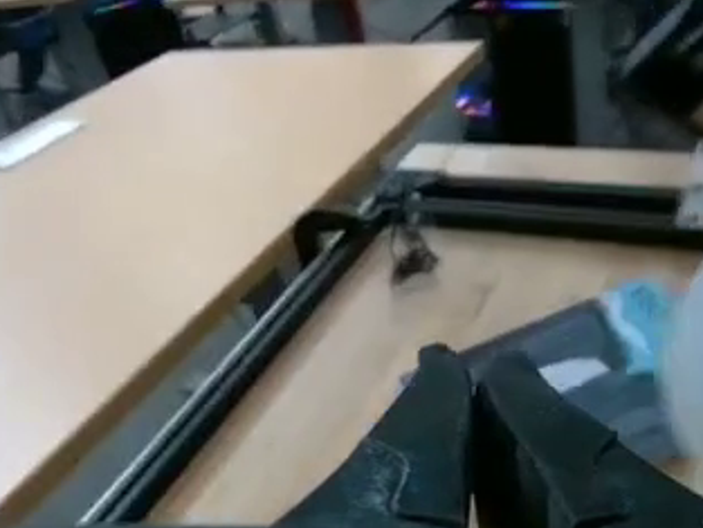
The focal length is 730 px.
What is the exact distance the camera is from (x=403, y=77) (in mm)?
1157

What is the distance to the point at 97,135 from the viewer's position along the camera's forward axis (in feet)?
3.921

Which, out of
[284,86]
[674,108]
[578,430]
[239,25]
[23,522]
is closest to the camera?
[578,430]

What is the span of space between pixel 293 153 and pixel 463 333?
48.3 centimetres

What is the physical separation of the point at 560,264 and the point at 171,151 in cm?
65.0

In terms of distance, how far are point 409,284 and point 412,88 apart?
21.58 inches

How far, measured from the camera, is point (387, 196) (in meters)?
0.731

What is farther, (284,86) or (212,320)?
(284,86)

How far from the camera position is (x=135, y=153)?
109.0 cm

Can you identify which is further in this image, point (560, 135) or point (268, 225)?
point (560, 135)

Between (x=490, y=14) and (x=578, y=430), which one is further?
(x=490, y=14)

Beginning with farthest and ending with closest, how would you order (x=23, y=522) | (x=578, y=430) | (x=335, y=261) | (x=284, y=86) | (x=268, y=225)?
1. (x=284, y=86)
2. (x=268, y=225)
3. (x=335, y=261)
4. (x=23, y=522)
5. (x=578, y=430)

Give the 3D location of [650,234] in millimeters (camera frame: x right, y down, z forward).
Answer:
(257, -25, 607)

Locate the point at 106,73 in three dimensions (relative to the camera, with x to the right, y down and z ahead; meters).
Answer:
(-0.852, -0.669, 2.608)

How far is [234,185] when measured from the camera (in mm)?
926

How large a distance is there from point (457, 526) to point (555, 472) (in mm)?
11

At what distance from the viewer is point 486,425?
8.4 cm

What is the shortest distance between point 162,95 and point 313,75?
0.283 meters

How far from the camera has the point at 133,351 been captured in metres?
0.663

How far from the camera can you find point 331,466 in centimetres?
48.8

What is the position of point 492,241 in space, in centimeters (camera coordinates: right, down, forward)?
(13.3, -2.1, 67.5)

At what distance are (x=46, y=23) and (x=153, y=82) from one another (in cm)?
157.9

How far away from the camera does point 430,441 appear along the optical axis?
7.3 centimetres
